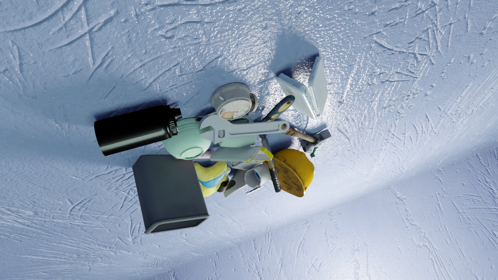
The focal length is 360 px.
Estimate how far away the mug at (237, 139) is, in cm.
105.4
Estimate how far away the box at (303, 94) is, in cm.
99.1
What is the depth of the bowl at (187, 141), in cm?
102.4
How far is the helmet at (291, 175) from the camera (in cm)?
140.2
